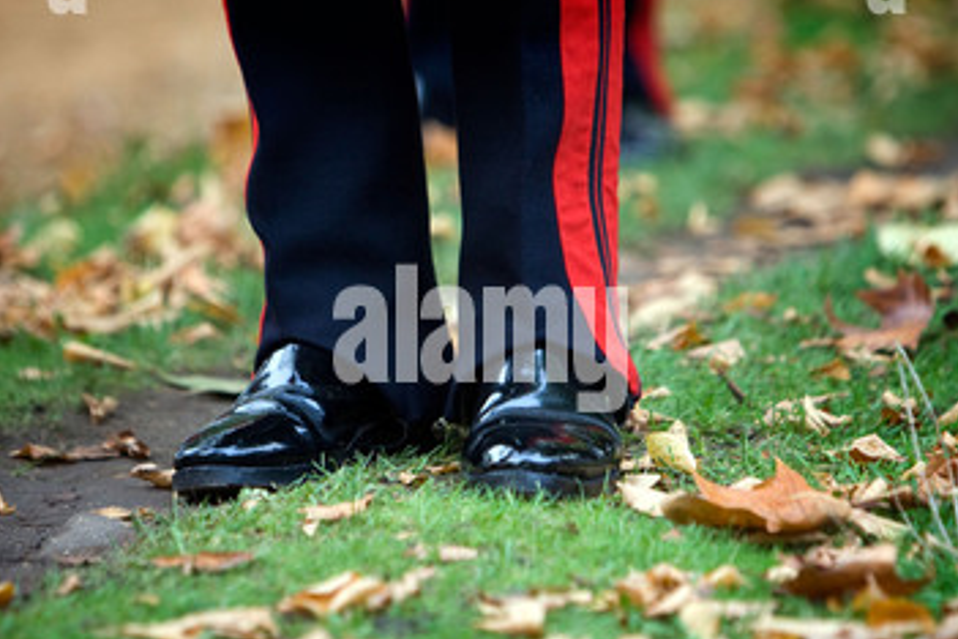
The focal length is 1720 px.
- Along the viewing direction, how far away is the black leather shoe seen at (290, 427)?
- 121.5 centimetres.
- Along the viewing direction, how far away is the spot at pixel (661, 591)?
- 104.4 centimetres.
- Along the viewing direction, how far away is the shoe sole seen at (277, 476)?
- 120.7 centimetres.
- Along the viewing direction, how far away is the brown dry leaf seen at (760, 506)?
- 110.9 centimetres.
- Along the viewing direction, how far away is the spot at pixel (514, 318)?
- 120.9 centimetres.
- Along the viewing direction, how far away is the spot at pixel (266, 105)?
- 122.5 centimetres.
